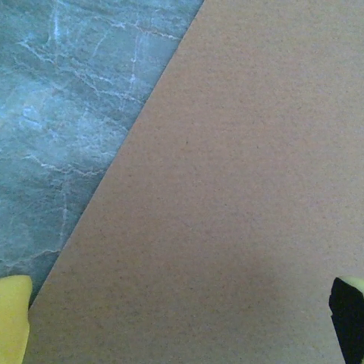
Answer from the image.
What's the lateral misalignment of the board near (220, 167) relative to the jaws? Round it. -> It's 1 cm to the right.
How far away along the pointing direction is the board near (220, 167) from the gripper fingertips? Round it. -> About 4 cm.
